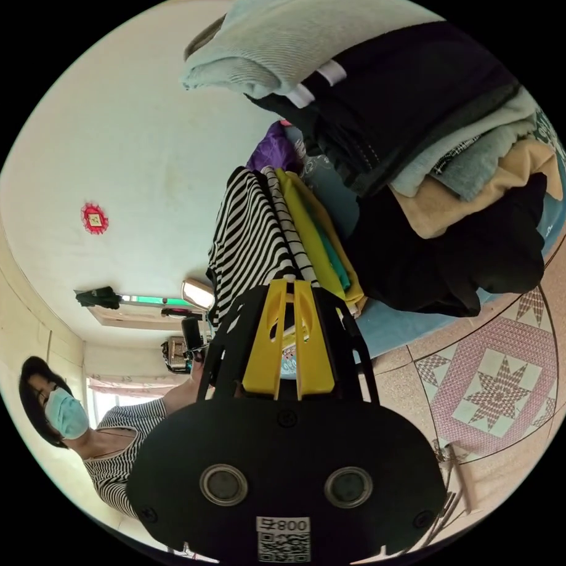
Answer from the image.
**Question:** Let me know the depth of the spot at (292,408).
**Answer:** around 0.047 meters

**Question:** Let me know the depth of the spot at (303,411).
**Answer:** around 0.046 meters

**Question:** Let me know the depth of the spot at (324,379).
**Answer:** around 0.062 meters

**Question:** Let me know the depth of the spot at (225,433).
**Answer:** around 0.039 meters

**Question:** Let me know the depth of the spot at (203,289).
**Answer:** around 1.681 meters

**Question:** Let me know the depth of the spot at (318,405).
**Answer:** around 0.047 meters

